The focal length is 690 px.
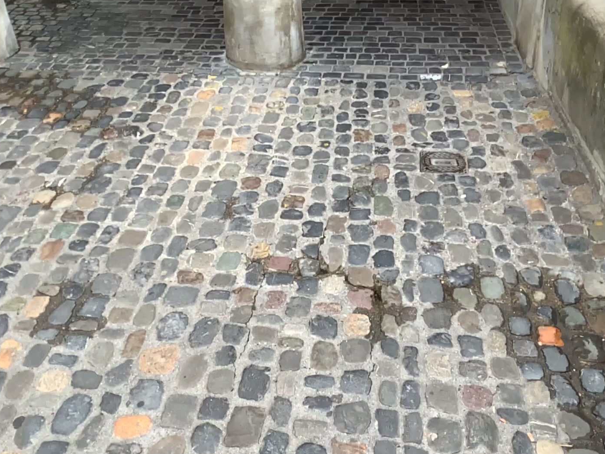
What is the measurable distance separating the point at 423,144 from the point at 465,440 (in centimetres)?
165

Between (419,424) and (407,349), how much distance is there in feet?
0.96

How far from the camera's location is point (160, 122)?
3400mm

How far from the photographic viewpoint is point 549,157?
3.00 m

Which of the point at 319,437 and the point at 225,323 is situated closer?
the point at 319,437

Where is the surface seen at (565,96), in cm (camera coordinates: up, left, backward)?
(58, -117, -307)

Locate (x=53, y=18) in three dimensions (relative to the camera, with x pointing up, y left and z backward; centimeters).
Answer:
(144, 173, -479)

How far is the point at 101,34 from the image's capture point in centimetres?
449

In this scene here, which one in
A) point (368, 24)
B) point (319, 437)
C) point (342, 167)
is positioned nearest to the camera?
point (319, 437)

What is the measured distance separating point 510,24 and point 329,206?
2.08 m

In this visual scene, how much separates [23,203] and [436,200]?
5.50 ft

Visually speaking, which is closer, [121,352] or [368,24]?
[121,352]

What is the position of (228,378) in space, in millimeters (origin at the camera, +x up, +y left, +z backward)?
(-441, 216, -1993)

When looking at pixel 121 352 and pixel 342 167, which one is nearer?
pixel 121 352

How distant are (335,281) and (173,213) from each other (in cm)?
76

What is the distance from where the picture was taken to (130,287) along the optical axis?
2.35m

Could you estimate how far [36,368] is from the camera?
2.04m

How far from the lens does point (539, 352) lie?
6.81 feet

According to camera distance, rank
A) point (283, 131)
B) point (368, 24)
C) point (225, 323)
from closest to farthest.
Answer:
point (225, 323)
point (283, 131)
point (368, 24)

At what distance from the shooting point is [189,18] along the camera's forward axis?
15.3 ft

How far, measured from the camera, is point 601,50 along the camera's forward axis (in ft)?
8.70

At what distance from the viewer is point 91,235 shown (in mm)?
2610

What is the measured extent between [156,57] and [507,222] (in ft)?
7.99
